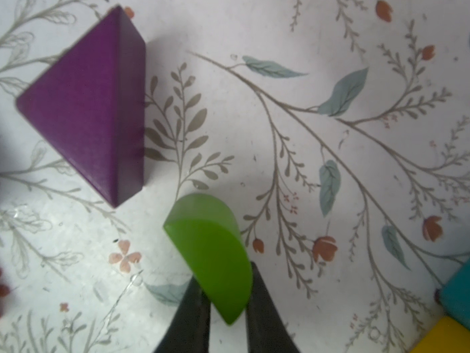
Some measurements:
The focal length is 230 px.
how far r the fingers from the purple triangle
Report lengths in inches. Round it. Digits only.
3

